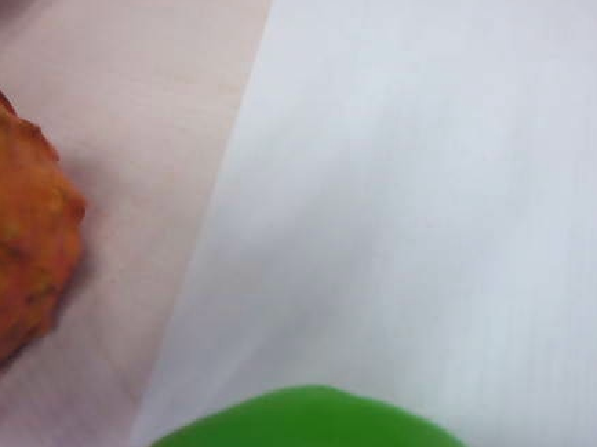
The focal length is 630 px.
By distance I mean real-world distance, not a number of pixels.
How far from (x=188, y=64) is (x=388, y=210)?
0.104m

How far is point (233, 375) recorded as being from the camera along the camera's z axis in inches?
6.74

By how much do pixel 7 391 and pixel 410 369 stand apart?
11.9cm

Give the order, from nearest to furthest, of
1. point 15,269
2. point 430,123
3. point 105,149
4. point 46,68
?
point 15,269 < point 430,123 < point 105,149 < point 46,68

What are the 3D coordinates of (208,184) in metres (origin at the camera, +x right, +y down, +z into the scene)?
(-0.029, -0.013, 0.208)

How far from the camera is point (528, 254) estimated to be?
16.3 cm

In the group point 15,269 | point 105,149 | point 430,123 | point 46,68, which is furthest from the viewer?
point 46,68

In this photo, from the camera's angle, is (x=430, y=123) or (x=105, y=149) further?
(x=105, y=149)

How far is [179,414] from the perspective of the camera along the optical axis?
17.0cm

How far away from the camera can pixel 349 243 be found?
0.595ft

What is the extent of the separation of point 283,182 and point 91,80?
98mm

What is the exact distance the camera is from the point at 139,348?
185 mm

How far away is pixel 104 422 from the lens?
17.6 centimetres

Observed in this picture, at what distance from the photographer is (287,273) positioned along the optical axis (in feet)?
0.599

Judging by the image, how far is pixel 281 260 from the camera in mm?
185

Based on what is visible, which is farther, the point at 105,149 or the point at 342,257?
the point at 105,149

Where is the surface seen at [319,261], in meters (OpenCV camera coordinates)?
(0.006, 0.011, 0.181)

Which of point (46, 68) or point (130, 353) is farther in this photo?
point (46, 68)

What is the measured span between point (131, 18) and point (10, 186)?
12.2 cm

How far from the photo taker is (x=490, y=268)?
0.164 m

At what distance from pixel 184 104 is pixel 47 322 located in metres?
0.087

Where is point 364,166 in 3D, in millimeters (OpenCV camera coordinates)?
(20, -18, 193)
